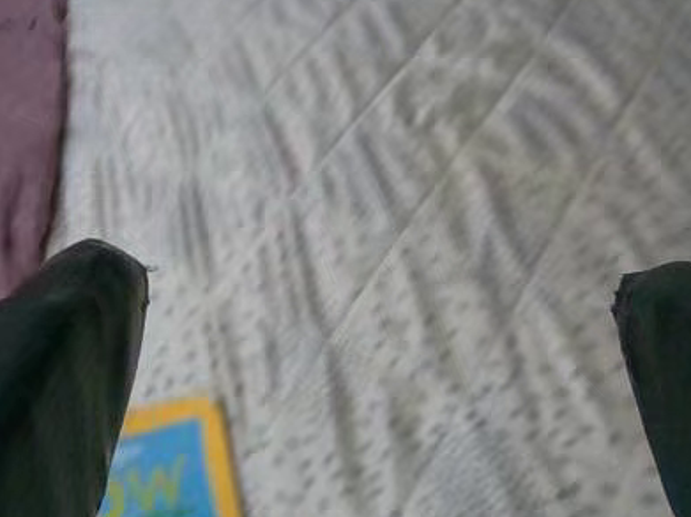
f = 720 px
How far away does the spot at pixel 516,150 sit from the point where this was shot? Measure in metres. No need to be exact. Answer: 0.57 metres
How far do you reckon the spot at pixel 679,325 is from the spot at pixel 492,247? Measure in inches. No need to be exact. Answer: 17 inches
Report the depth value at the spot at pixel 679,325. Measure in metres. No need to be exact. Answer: 0.09 metres
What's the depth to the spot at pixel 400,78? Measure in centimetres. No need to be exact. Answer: 64 centimetres
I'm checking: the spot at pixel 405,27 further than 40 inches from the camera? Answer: no
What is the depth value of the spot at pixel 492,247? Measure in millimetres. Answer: 509 millimetres
